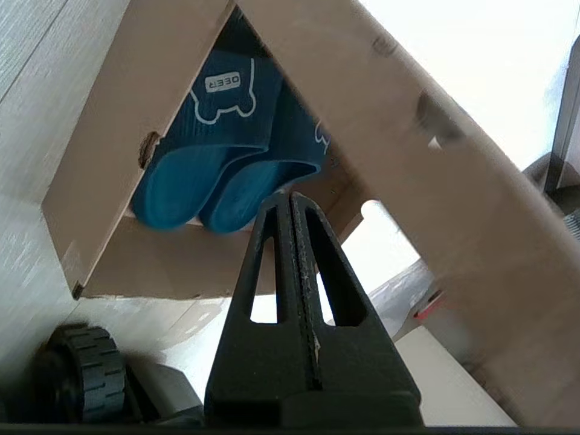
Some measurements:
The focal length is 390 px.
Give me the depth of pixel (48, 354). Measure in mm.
Looks like 457 mm.

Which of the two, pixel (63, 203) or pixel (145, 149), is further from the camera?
Probably pixel (63, 203).

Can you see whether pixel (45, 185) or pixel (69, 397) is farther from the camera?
Pixel (69, 397) lies farther out.

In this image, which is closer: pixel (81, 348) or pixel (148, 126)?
I'd say pixel (148, 126).

